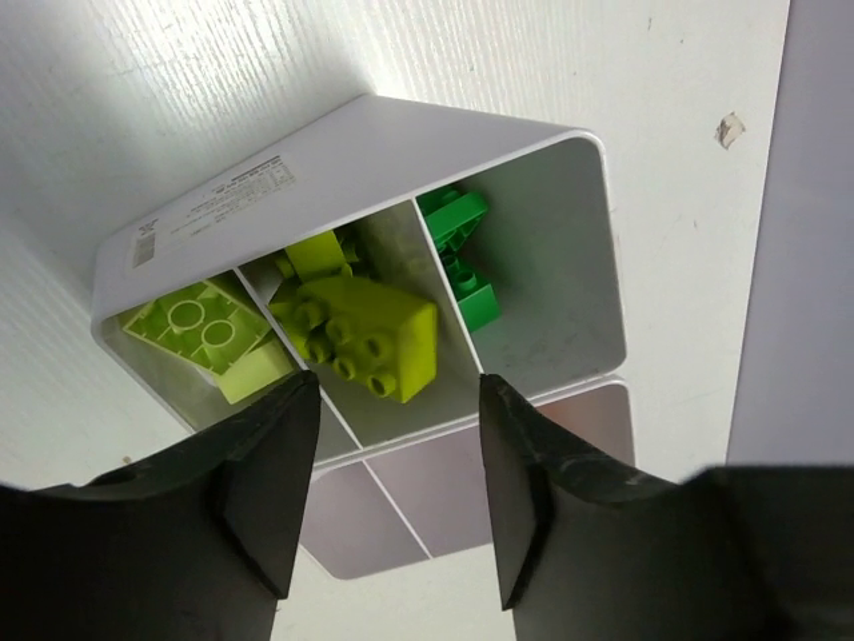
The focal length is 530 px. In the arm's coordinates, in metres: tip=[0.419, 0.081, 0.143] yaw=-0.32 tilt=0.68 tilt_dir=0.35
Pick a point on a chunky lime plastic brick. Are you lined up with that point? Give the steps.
Chunky lime plastic brick: pixel (363, 334)
Where the gripper would land if lowered straight down: (355, 343)
Offset right in the image ~ 0.003 m
Offset up in the image ~ 0.002 m
Image right, in the arm's axes = (cos(yaw), sin(yaw)) = (cos(-0.32), sin(-0.32)) = (0.949, -0.315)
Image up, in the arm's axes = (-sin(yaw), cos(yaw)) = (0.315, 0.949)
Move = offset right * image right + offset up * image up = 0.003 * (0.949, -0.315) + 0.002 * (0.315, 0.949) = (0.003, 0.001) m
Target = tip + move = (0.419, 0.081) + (0.003, 0.001) = (0.422, 0.082) m
Distance to move = sqrt(0.003**2 + 0.001**2) = 0.003 m
Lined up (within 0.02 m)? 0.003 < 0.02, so yes
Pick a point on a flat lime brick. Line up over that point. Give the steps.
Flat lime brick: pixel (200, 327)
Where the gripper would land if lowered straight down: (355, 343)
Offset right in the image ~ -0.038 m
Offset up in the image ~ -0.009 m (measured parallel to the ground, though from here the point appears above the landing spot)
Image right, in the arm's axes = (cos(yaw), sin(yaw)) = (cos(-0.32), sin(-0.32)) = (0.949, -0.315)
Image up, in the arm's axes = (-sin(yaw), cos(yaw)) = (0.315, 0.949)
Move = offset right * image right + offset up * image up = -0.038 * (0.949, -0.315) + (-0.009) * (0.315, 0.949) = (-0.039, 0.003) m
Target = tip + move = (0.419, 0.081) + (-0.039, 0.003) = (0.380, 0.084) m
Distance to move = sqrt((-0.039)**2 + 0.003**2) = 0.039 m
Lined up before the move (within 0.02 m)? 0.039 >= 0.02, so no
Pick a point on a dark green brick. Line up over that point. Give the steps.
Dark green brick: pixel (478, 307)
Where the gripper would land if lowered straight down: (355, 343)
Offset right in the image ~ 0.069 m
Offset up in the image ~ -0.015 m (measured parallel to the ground, though from here the point appears above the landing spot)
Image right, in the arm's axes = (cos(yaw), sin(yaw)) = (cos(-0.32), sin(-0.32)) = (0.949, -0.315)
Image up, in the arm's axes = (-sin(yaw), cos(yaw)) = (0.315, 0.949)
Move = offset right * image right + offset up * image up = 0.069 * (0.949, -0.315) + (-0.015) * (0.315, 0.949) = (0.061, -0.036) m
Target = tip + move = (0.419, 0.081) + (0.061, -0.036) = (0.480, 0.045) m
Distance to move = sqrt(0.061**2 + (-0.036)**2) = 0.071 m
Lined up before the move (within 0.02 m)? 0.071 >= 0.02, so no
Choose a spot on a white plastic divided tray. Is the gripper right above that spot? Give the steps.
White plastic divided tray: pixel (400, 123)
Where the gripper would land if lowered straight down: (355, 343)
Offset right in the image ~ 0.040 m
Offset up in the image ~ 0.061 m
Image right, in the arm's axes = (cos(yaw), sin(yaw)) = (cos(-0.32), sin(-0.32)) = (0.949, -0.315)
Image up, in the arm's axes = (-sin(yaw), cos(yaw)) = (0.315, 0.949)
Move = offset right * image right + offset up * image up = 0.040 * (0.949, -0.315) + 0.061 * (0.315, 0.949) = (0.057, 0.045) m
Target = tip + move = (0.419, 0.081) + (0.057, 0.045) = (0.476, 0.126) m
Distance to move = sqrt(0.057**2 + 0.045**2) = 0.073 m
Lined up (within 0.02 m)? 0.073 >= 0.02, so no
